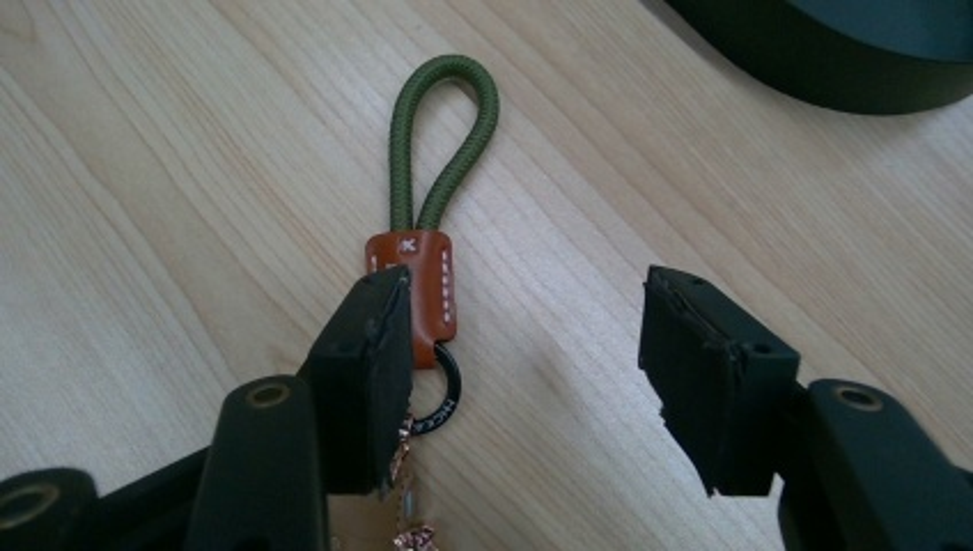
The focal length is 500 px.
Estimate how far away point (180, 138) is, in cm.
16.2
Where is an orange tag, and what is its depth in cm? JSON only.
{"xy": [416, 246], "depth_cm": 14.4}
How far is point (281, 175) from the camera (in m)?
0.160
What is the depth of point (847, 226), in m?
0.165
